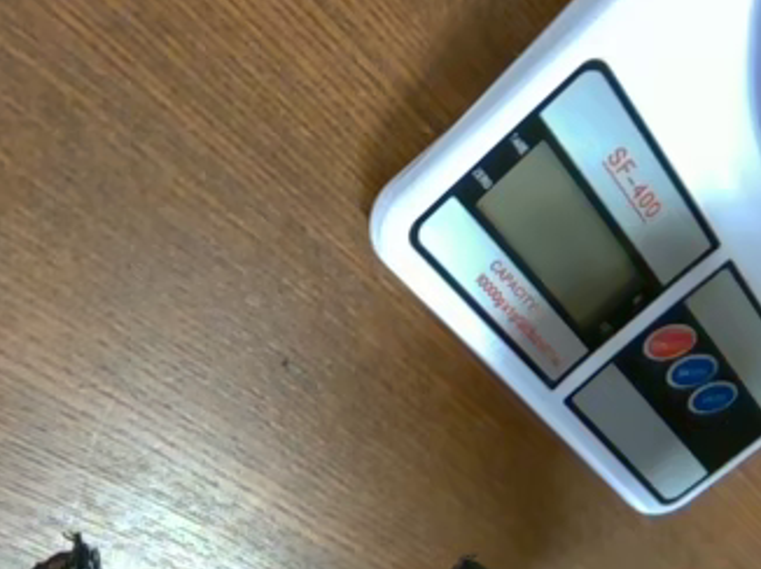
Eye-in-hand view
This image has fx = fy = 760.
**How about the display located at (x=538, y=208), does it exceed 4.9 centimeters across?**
no

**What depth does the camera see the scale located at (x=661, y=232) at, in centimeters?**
18.6 centimeters from the camera.

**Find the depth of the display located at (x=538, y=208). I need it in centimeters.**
About 17.6 centimeters from the camera.

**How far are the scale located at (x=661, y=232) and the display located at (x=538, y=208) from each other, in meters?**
About 0.036 meters, straight-line.

